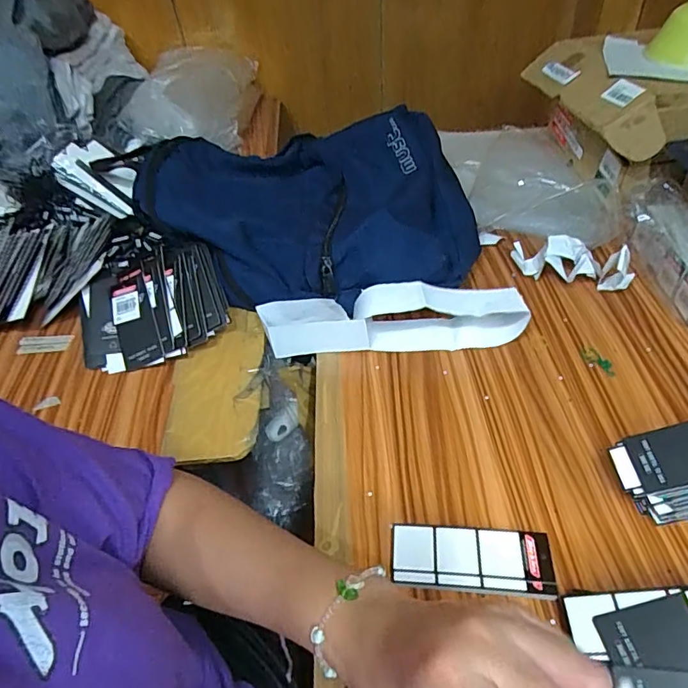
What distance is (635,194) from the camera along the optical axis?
2.047 feet

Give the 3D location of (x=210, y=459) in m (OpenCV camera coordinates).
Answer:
(-0.128, 0.110, 0.476)

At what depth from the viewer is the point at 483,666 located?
0.592 feet

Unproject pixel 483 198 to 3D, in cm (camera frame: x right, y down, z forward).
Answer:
(19.9, -20.8, 71.4)

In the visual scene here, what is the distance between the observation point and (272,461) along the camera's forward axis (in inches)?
25.13

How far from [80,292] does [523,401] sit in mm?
518

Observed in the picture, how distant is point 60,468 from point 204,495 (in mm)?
98

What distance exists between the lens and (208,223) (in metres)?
0.604

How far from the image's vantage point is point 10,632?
19.7 cm

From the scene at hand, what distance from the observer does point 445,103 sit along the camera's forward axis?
1.296 m

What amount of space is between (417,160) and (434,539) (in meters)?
0.486

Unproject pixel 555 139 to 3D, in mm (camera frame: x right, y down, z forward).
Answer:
(363, -351, 855)

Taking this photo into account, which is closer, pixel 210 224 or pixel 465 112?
pixel 210 224

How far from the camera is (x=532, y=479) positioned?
43.4cm

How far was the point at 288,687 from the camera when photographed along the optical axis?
1.456ft

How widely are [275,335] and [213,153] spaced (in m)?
0.345

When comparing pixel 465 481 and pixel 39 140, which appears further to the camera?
pixel 39 140

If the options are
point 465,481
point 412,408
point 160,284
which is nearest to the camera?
point 465,481

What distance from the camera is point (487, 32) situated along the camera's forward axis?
3.724ft

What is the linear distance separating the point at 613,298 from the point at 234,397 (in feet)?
1.482

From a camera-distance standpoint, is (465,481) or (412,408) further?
(412,408)

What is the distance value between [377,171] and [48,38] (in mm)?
571

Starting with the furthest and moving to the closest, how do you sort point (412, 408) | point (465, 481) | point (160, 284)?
point (160, 284) → point (412, 408) → point (465, 481)
